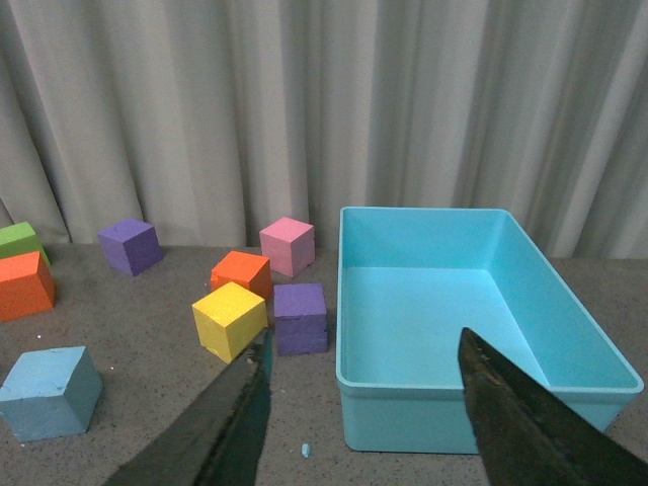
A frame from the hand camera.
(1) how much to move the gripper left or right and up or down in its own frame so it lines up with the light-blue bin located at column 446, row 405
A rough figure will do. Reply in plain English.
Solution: Shift 3 inches right and 8 inches down.
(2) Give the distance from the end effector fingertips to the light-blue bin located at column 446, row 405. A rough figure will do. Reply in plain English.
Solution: Close to 10 inches.
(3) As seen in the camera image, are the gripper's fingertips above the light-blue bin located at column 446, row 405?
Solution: Yes.
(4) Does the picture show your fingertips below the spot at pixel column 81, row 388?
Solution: No.
